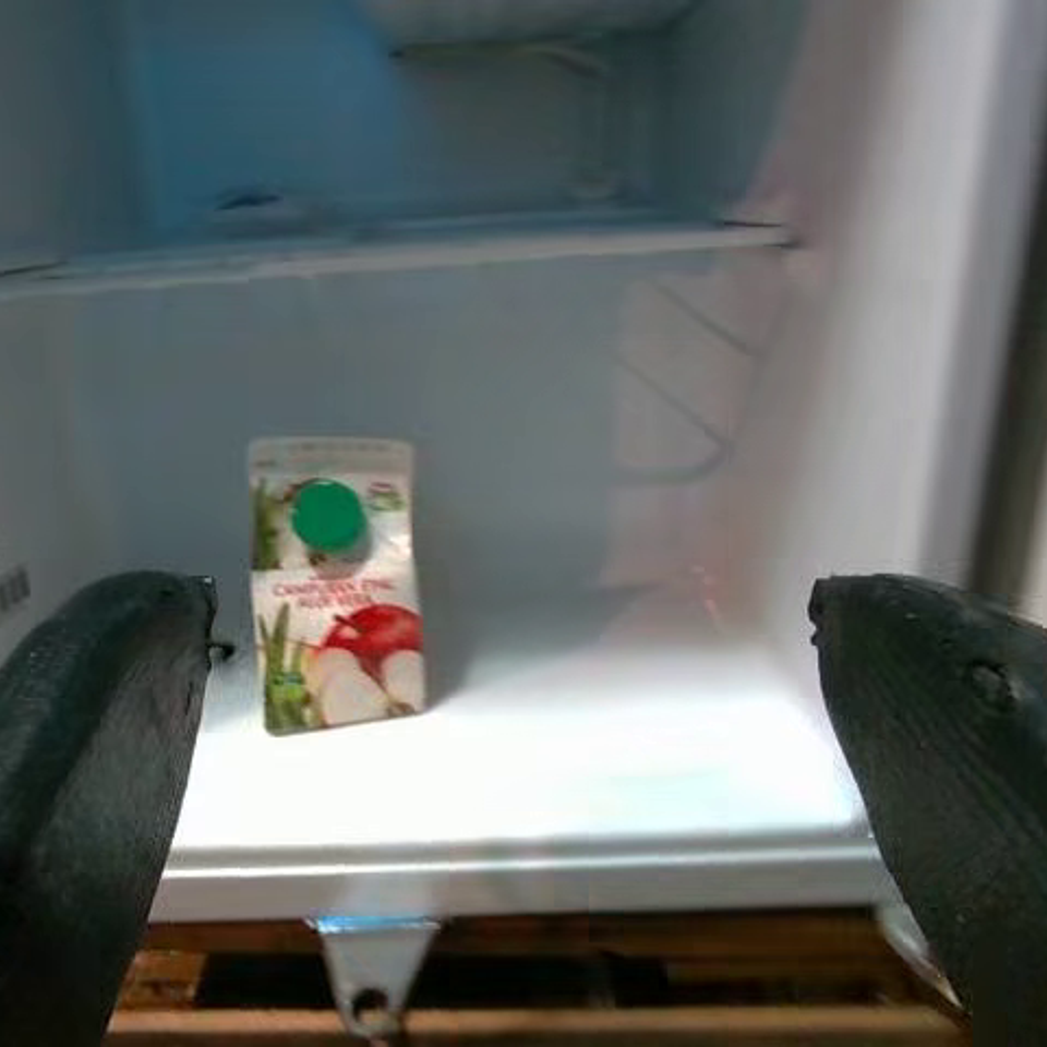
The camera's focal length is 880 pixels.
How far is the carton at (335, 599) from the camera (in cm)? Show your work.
True size ≈ 12.0 cm
Opposite edges: (326, 437), (343, 725)
Size in the image = √((343 − 326)² + (725 − 437)²) = 289 px
Distance = focal length × true size ÷ size in the image = 880 × 12.0 ÷ 289 = 36.5 cm
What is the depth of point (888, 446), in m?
0.268
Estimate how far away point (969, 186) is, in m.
0.223
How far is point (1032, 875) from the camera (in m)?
0.065
